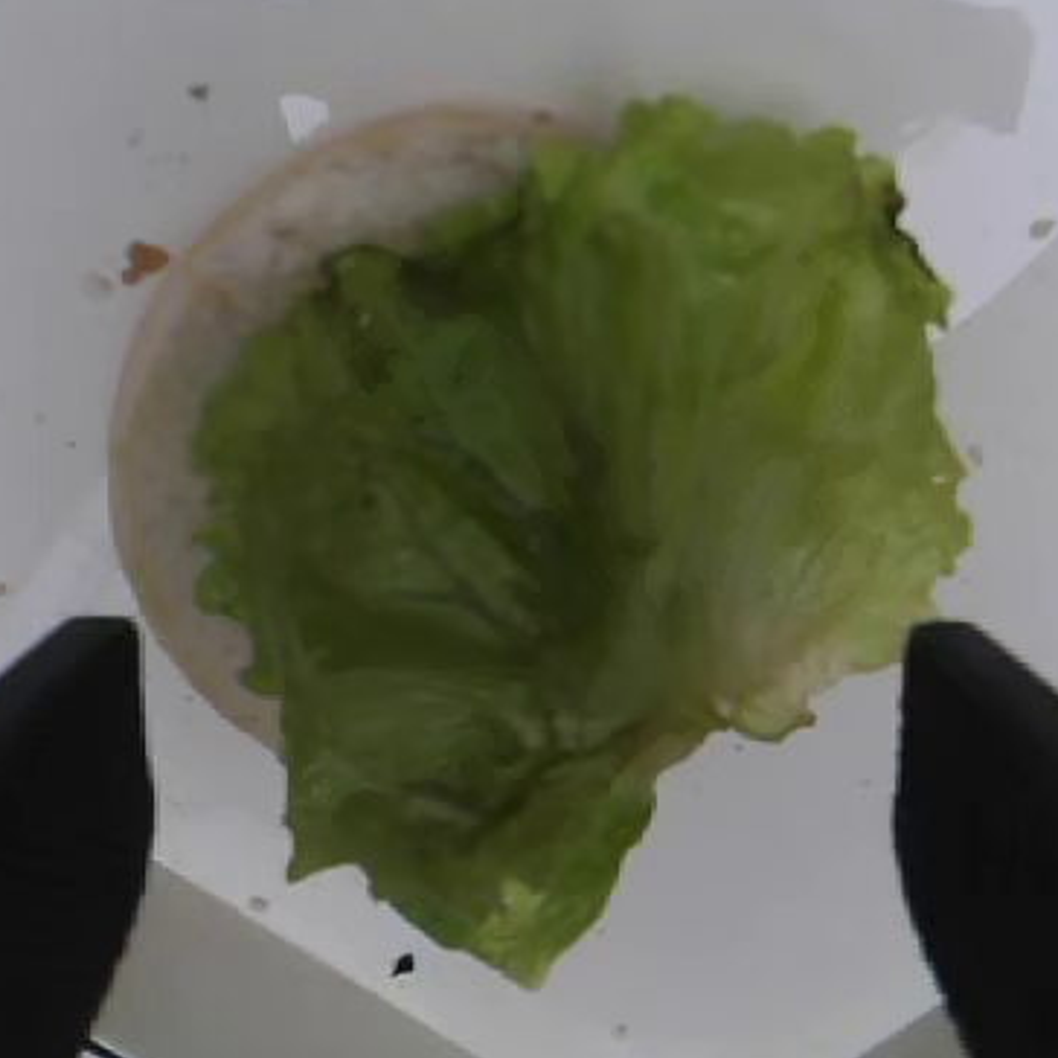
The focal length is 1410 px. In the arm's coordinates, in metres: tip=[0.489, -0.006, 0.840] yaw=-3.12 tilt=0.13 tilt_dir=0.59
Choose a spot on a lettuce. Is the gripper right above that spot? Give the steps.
Lettuce: pixel (585, 478)
Where the gripper would land: (549, 561)
Error right in the picture ≈ 0.003 m
Error up in the picture ≈ 0.008 m
Picture right, in the arm's axes = (cos(yaw), sin(yaw)) = (cos(-3.12), sin(-3.12)) = (-1.000, -0.022)
Picture up, in the arm's axes = (-sin(yaw), cos(yaw)) = (0.022, -1.000)
Move = error right × picture right + error up × picture up = 0.003 × (-1.000, -0.022) + 0.008 × (0.022, -1.000) = (-0.003, -0.008) m
Target = tip + move = (0.489, -0.006) + (-0.003, -0.008) = (0.486, -0.014) m
Distance to move = √((-0.003)² + (-0.008)²) = 0.009 m
Lined up (within 0.02 m)? 0.009 < 0.02, so yes
